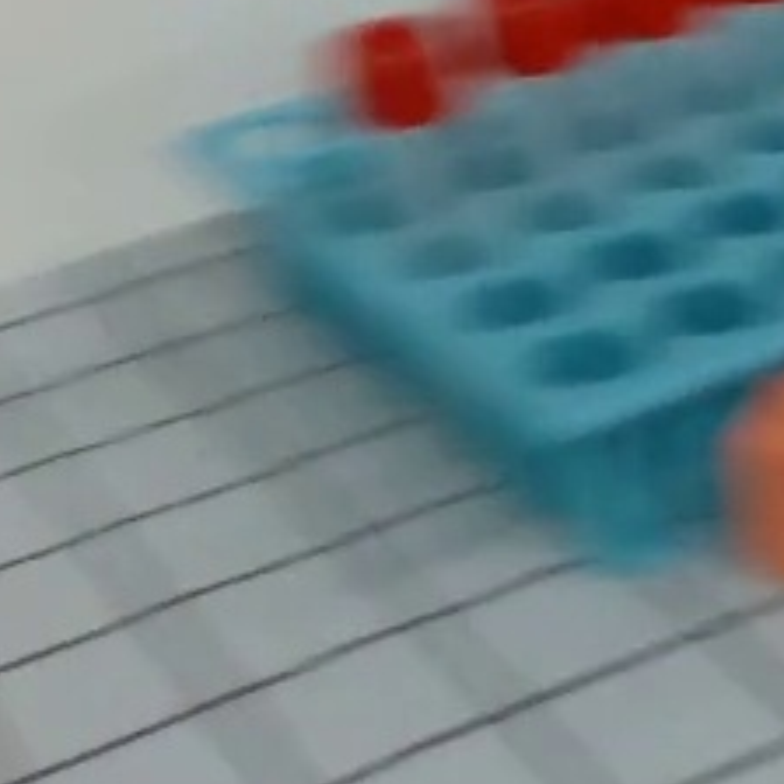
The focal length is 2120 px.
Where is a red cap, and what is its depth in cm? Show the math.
Position in the image: (393, 75)
Opposite edges: (344, 86), (439, 64)
Apparent size = sqrt((439 - 344)^2 + (86 - 64)^2) = 98 px
True size: about 2.3 cm
Depth = focal length * true size / apparent size = 2120 * 2.3 / 98 = 49.8 cm
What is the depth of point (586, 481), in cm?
44.8
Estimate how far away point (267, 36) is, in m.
0.63
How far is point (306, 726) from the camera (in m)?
0.43
